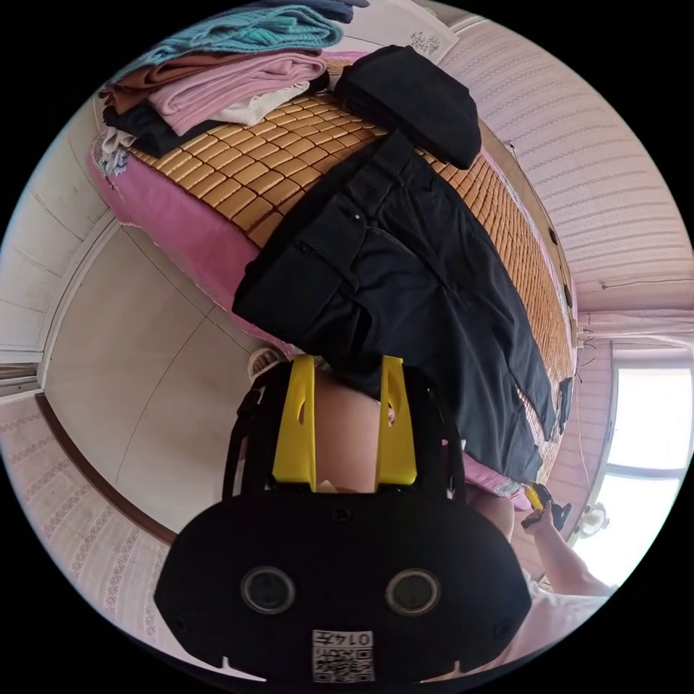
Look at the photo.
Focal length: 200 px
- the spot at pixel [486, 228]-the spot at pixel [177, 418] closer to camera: The spot at pixel [486, 228]
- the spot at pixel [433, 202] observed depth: 227 mm
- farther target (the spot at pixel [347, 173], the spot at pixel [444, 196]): The spot at pixel [444, 196]
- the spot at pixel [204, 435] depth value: 538 mm
